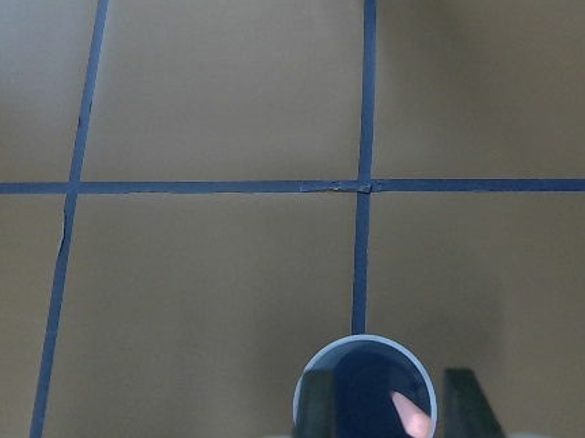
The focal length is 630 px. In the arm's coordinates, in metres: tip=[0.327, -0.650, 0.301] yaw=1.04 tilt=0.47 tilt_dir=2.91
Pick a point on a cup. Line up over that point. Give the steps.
Cup: at (357, 431)
Where the gripper would land: (421, 408)
Error right in the image ~ -0.046 m
Error up in the image ~ -0.014 m
Image right, in the arm's axes = (cos(yaw), sin(yaw)) = (cos(1.04), sin(1.04)) = (0.506, 0.862)
Image up, in the arm's axes = (-sin(yaw), cos(yaw)) = (-0.862, 0.506)
Move = error right * image right + error up * image up = -0.046 * (0.506, 0.862) + (-0.014) * (-0.862, 0.506) = (-0.011, -0.047) m
Target = tip + move = (0.327, -0.650) + (-0.011, -0.047) = (0.316, -0.697) m
Distance to move = sqrt((-0.011)**2 + (-0.047)**2) = 0.048 m
Lined up already (within 0.02 m)? 0.048 >= 0.02, so no
